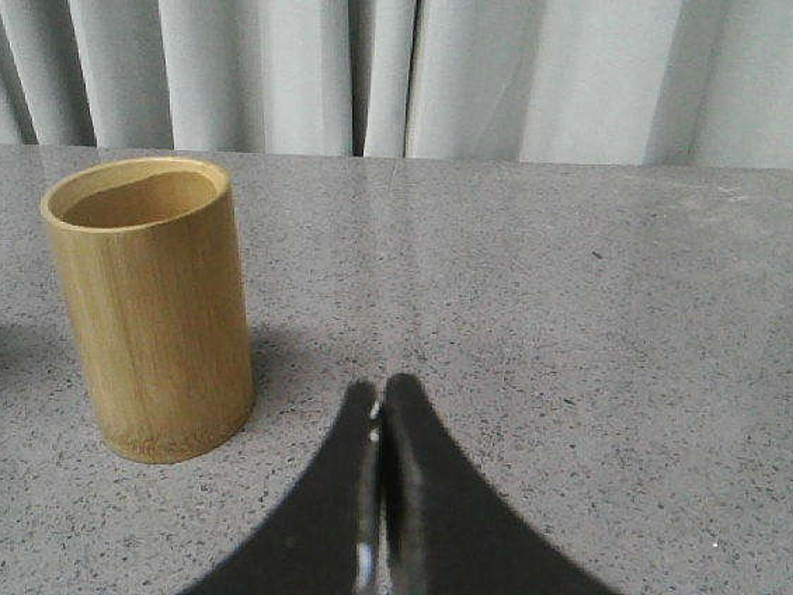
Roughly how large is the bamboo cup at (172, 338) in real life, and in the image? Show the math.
Actual span ≈ 14.8 cm
Opposite edges: (126, 161), (203, 453)
Apparent span = √((203 − 126)² + (453 − 161)²) = 302 px
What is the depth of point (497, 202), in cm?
60.2
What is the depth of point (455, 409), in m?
0.370
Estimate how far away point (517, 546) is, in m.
0.067
